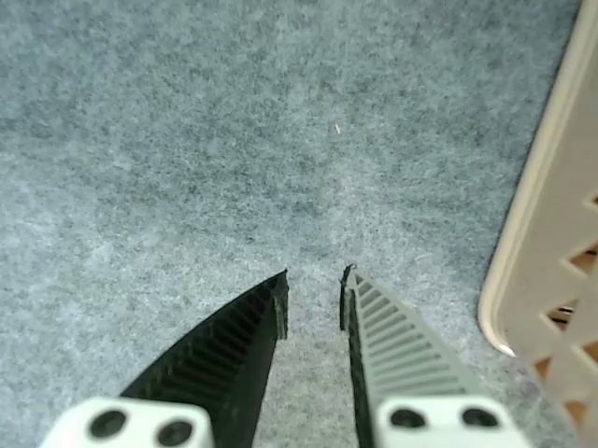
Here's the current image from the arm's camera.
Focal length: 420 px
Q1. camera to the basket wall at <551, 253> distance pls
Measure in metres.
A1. 0.107

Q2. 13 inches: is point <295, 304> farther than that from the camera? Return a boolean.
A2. False

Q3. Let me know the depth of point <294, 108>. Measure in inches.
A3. 4.7

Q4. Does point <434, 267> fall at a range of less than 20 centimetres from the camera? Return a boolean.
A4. True

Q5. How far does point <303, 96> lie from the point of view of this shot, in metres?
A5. 0.119

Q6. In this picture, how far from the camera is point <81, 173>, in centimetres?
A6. 12.8

